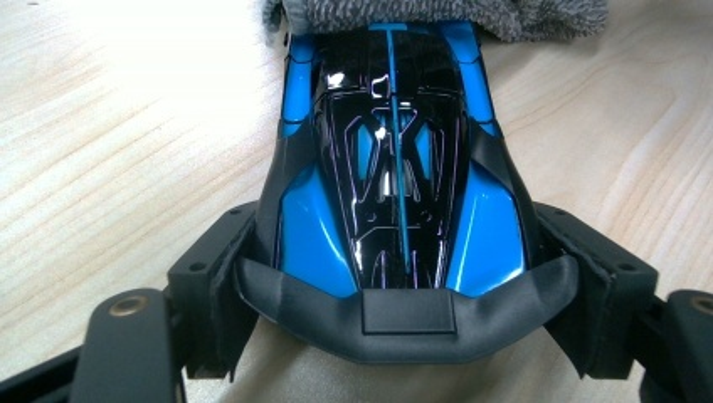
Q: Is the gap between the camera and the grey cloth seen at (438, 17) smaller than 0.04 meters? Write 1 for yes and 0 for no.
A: 0
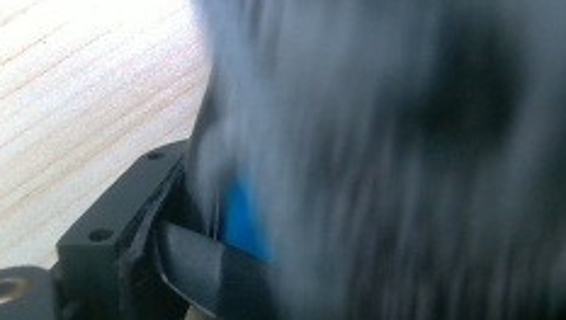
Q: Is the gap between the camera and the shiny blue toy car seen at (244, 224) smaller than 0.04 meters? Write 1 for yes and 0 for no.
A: 0
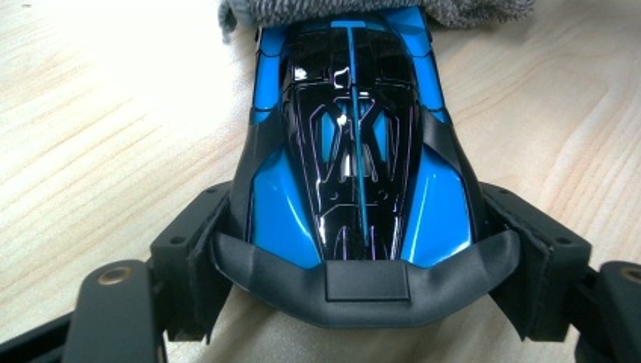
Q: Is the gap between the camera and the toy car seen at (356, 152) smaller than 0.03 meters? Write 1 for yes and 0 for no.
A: 0
